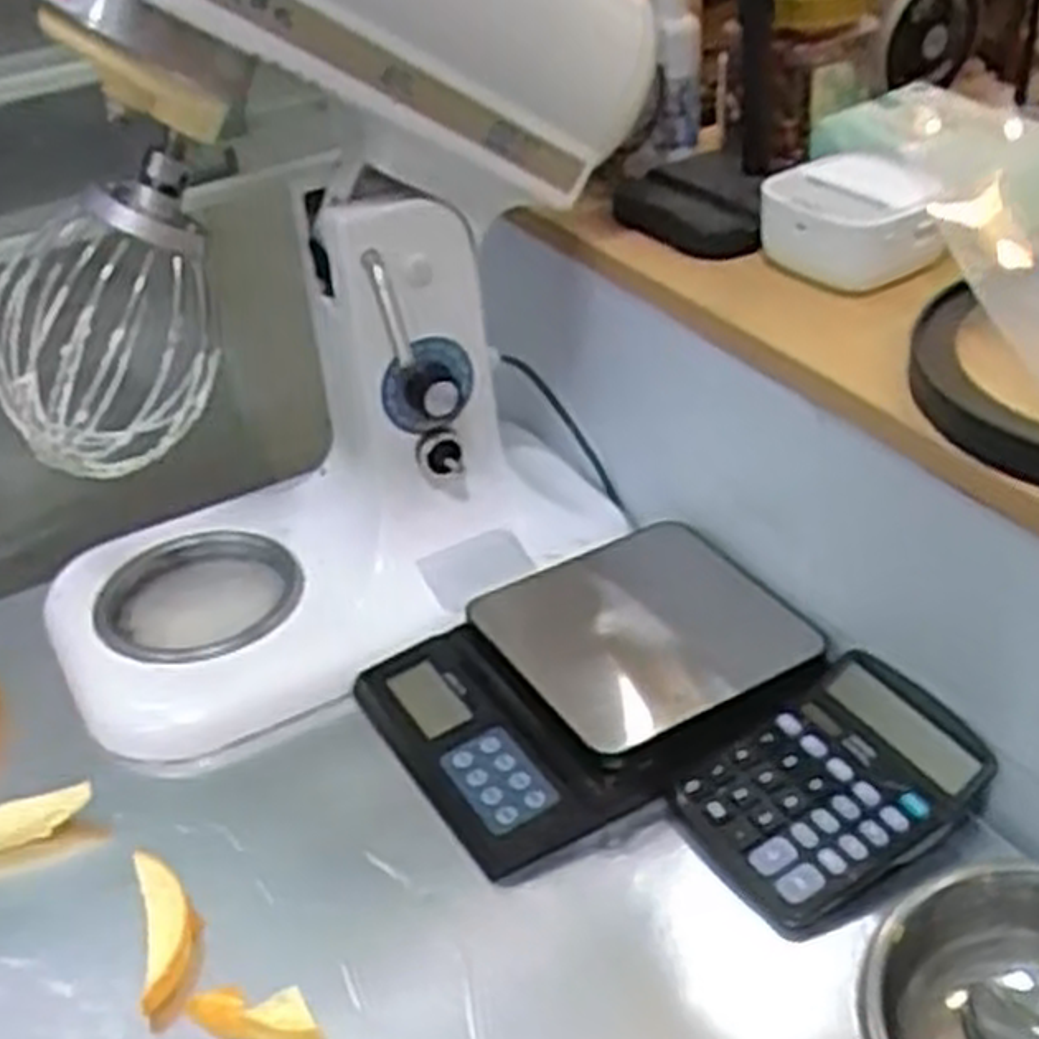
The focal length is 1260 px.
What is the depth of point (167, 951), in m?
0.62
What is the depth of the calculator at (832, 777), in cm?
67.3
